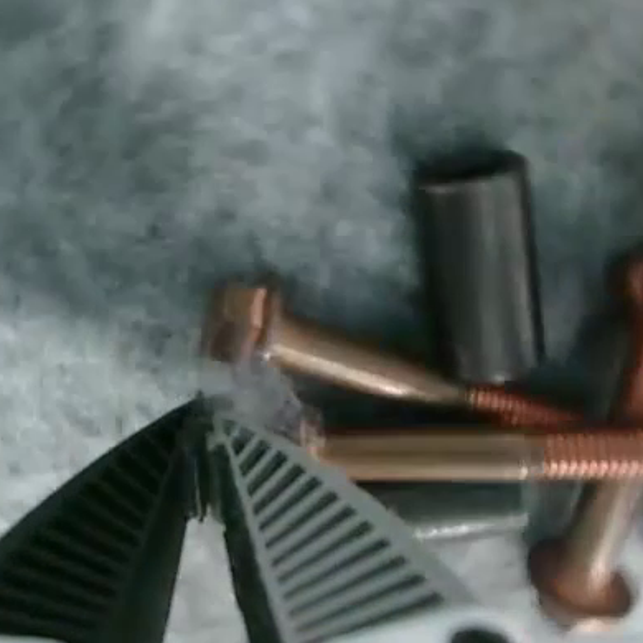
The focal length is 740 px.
4 centimetres of clearance, enough for the sleeve? Return a boolean.

True

In the real world, how long is the sleeve, in cm? Digits only.

3.9

Checking: how far is the sleeve from my camera right now, in cm? Digits only.

11.8

